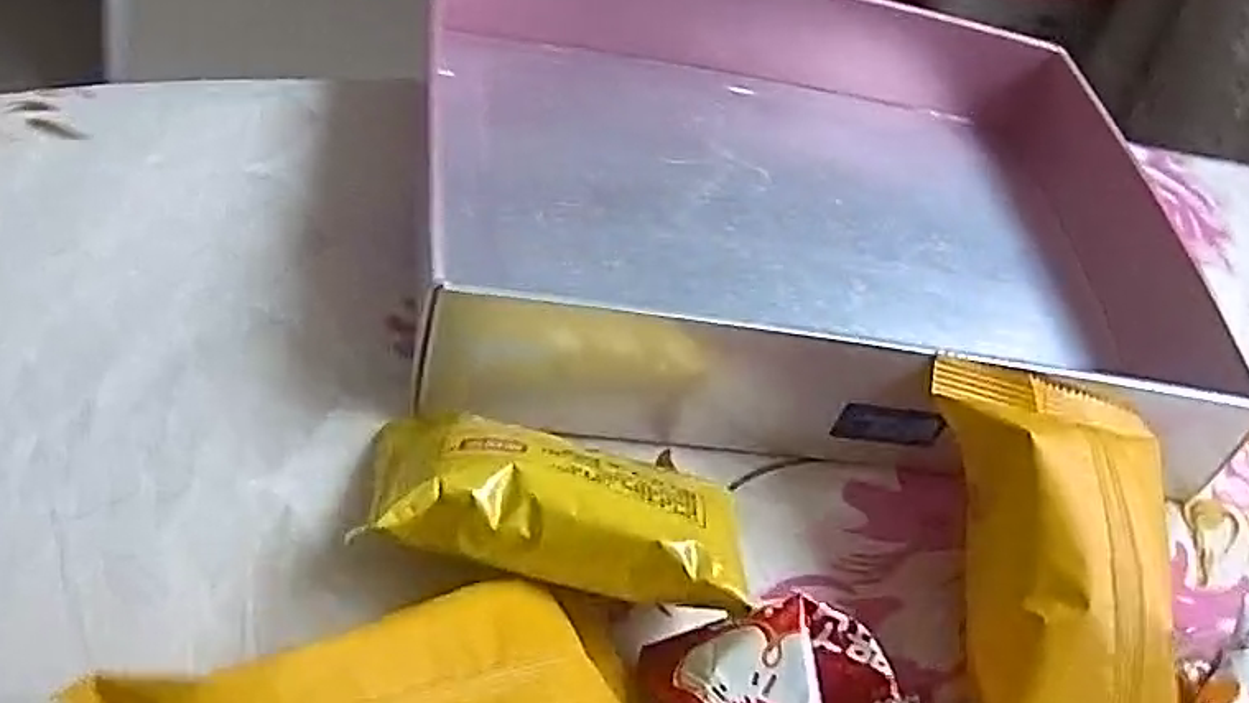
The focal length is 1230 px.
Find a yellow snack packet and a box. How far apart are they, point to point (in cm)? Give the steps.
Yellow snack packet: pixel (491, 493), depth ~ 25.8 cm
Box: pixel (719, 203), depth ~ 38.7 cm
Difference across the image ~ 12.3 cm
Depth difference = 38.7 - 25.8 = 12.9 cm
Distance = sqrt(difference across the image**2 + depth difference**2) = sqrt(12.3**2 + 12.9**2) = 17.8 cm
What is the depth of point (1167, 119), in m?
0.87
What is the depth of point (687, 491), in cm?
27.8
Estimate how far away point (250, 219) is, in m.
0.35
